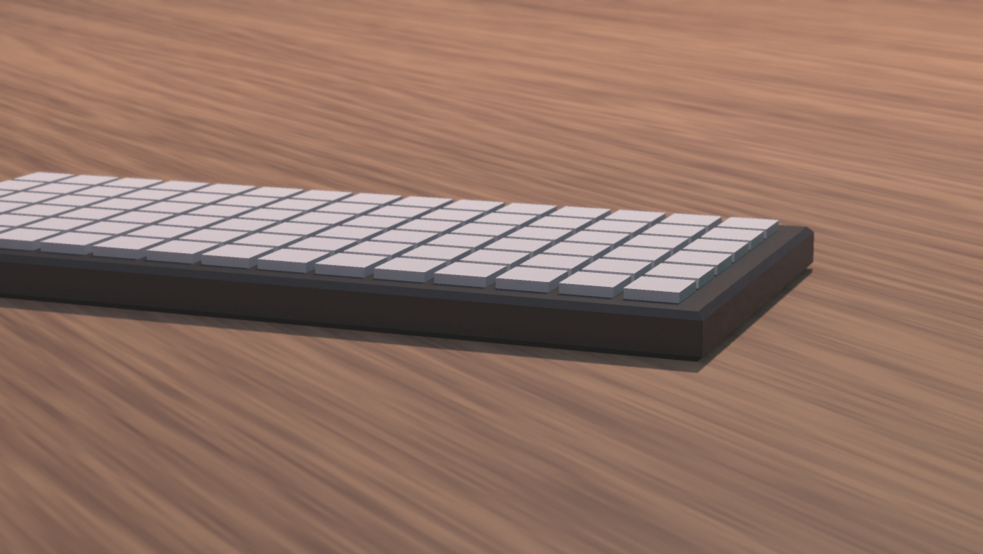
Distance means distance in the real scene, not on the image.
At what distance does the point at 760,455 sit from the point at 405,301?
0.471ft

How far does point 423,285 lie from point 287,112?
475 mm

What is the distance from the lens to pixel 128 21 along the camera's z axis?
153.7 centimetres

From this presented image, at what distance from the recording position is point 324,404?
51.3cm

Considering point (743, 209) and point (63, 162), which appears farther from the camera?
point (63, 162)

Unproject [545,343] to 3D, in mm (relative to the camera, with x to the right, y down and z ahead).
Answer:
(15, 18, 564)

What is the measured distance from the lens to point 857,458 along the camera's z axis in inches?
18.36

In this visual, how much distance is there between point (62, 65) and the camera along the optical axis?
1.256 m

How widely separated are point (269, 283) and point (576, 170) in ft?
0.940

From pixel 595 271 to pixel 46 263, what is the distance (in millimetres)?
170

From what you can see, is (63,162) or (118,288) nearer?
(118,288)

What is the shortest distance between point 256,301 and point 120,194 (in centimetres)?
13.7

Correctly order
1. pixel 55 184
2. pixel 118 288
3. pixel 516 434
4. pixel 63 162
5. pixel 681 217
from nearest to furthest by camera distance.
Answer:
pixel 516 434, pixel 118 288, pixel 681 217, pixel 55 184, pixel 63 162

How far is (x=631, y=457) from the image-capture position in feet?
1.536

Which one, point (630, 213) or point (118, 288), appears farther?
point (630, 213)

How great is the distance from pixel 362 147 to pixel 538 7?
2.390ft

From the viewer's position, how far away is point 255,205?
0.689 m

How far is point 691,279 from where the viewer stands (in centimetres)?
57.5

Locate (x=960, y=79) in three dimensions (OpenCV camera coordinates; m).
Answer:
(0.265, -0.111, 1.150)

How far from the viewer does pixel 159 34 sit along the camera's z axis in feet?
4.709

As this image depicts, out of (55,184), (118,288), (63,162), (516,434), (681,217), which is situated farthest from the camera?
(63,162)

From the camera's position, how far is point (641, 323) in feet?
1.812

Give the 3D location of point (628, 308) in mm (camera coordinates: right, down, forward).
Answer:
(37, 9, 554)
